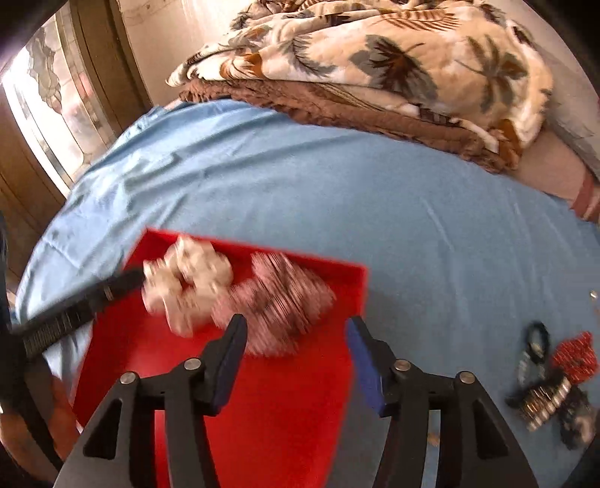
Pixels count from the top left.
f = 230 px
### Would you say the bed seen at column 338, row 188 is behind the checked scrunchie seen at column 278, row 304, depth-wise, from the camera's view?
yes

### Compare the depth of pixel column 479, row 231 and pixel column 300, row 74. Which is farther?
pixel column 300, row 74

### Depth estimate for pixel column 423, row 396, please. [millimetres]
56

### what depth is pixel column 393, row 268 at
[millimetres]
213

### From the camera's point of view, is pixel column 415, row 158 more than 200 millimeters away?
yes

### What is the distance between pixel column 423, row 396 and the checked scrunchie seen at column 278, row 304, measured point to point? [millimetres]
123

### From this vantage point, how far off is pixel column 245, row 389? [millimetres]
161

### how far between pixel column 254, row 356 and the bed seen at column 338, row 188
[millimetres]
214

